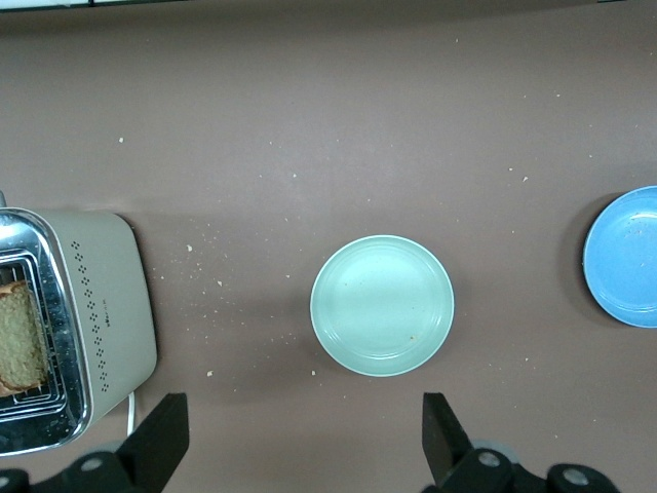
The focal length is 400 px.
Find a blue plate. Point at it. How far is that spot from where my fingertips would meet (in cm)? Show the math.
Where the fingertips would meet: at (306, 401), depth ~ 16.4 cm
Blue plate: at (621, 241), depth ~ 56.1 cm
Forward = object depth - fingertip depth = 56.1 - 16.4 = 39.7 cm
Right of the fingertips ~ 42.3 cm
Down from the fingertips ~ -7.5 cm
Total distance = sqrt(forward**2 + right**2 + down**2) = sqrt(39.7**2 + 42.3**2 + (-7.5)**2) = 58.5 cm
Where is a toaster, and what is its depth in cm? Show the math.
Location: (76, 259)
Opposite edges: (78, 212), (78, 437)
Size in the image = 437 - 212 = 225 px
Actual size ~ 24.4 cm
Distance = focal length * actual size / size in the image = 400 * 24.4 / 225 = 43.4 cm
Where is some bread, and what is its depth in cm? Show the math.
Location: (24, 359)
Opposite edges: (23, 280), (23, 391)
Size in the image = 391 - 280 = 111 px
Actual size ~ 10.7 cm
Distance = focal length * actual size / size in the image = 400 * 10.7 / 111 = 38.6 cm
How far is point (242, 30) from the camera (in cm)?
54.1
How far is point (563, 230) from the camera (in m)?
0.567
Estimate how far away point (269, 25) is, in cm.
54.1
